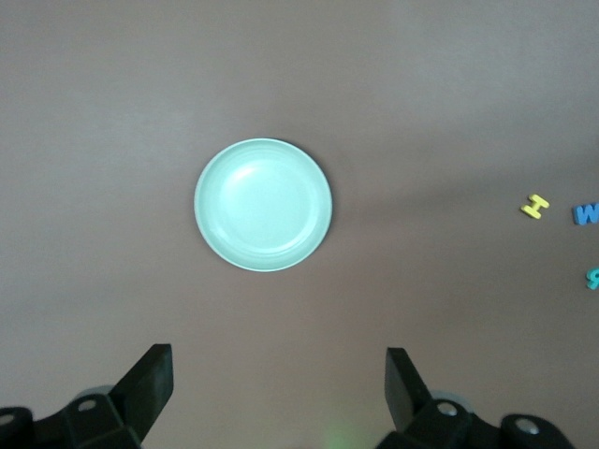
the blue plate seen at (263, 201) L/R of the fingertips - Left.
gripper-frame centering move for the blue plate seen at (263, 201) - Left 0.050 m, then up 0.068 m.
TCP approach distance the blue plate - 0.397 m.
